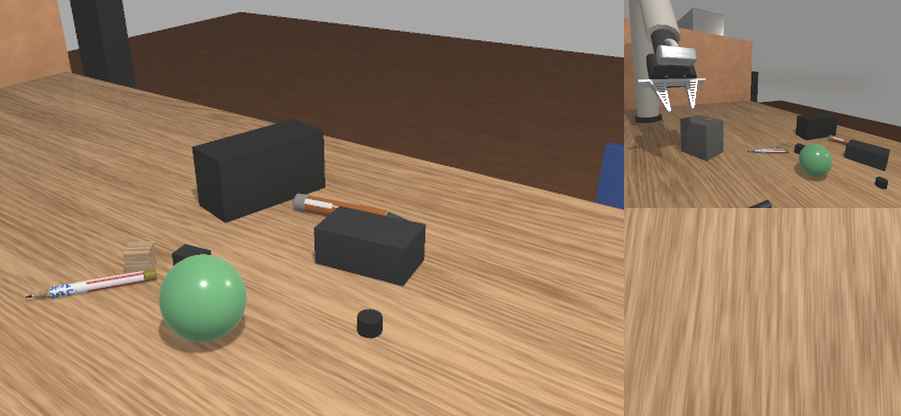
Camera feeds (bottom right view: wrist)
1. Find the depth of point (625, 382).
approx. 234mm
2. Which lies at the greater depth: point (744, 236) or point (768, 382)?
point (744, 236)
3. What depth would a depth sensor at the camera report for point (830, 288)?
approx. 228mm
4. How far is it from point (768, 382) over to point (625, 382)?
approx. 86mm
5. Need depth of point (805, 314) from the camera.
approx. 226mm
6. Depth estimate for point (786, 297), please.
approx. 232mm
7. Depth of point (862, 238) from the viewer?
approx. 235mm
